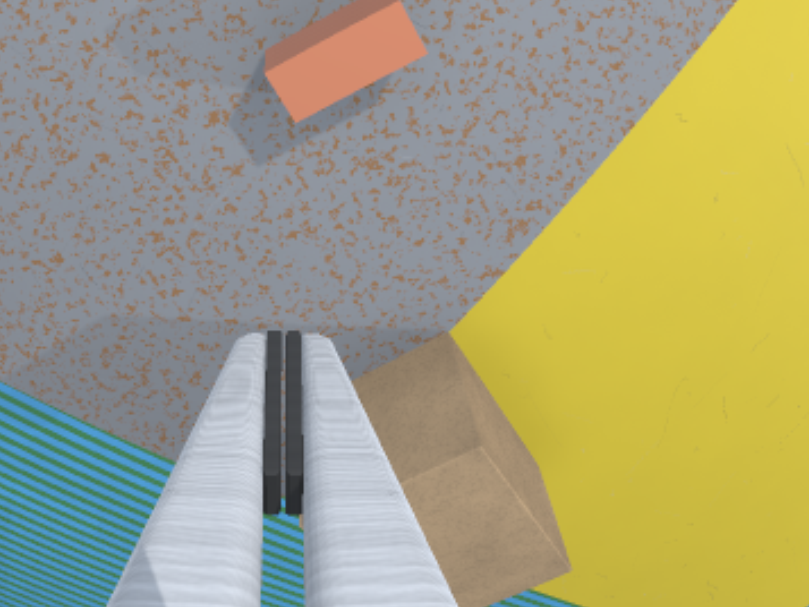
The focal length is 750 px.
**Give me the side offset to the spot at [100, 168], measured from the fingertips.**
0.084 m to the left

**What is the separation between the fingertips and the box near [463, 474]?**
roughly 0.239 m

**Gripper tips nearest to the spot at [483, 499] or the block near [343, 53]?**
the block near [343, 53]

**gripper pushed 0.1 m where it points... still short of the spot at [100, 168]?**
yes

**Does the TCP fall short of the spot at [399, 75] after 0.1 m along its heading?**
yes

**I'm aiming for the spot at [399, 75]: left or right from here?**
right

